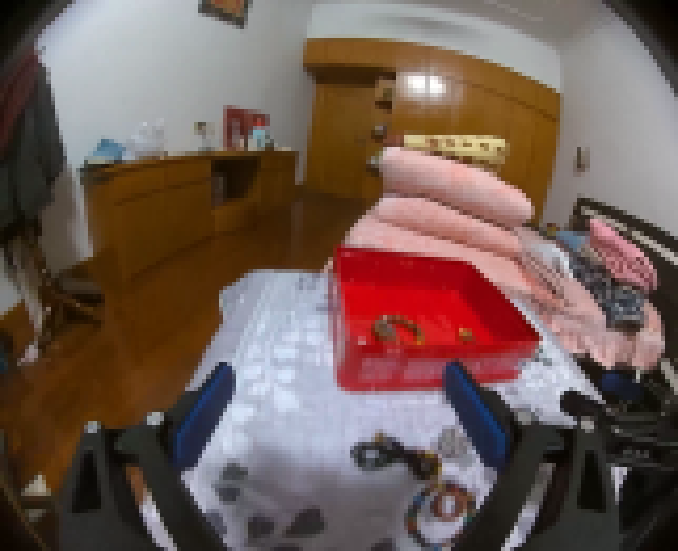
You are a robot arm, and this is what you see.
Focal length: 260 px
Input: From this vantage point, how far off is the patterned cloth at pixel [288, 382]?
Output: Looks like 9.6 in.
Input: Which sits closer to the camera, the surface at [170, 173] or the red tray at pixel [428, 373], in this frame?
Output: The red tray at pixel [428, 373], by the look of it.
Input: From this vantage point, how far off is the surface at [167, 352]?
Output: That's 32.5 in.
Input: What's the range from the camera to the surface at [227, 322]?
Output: That's 12.2 in.
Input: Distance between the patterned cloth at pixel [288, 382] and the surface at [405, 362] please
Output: It comes to 4.5 in.
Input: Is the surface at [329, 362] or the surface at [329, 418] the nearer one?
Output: the surface at [329, 418]
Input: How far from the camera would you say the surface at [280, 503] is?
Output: Estimated at 5.4 in.
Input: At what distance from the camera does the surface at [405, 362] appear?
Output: 8.9 in, roughly.
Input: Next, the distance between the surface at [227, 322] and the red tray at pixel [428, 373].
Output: It's about 9.6 in.
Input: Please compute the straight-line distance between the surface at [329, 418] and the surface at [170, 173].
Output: Approximately 60.6 in.
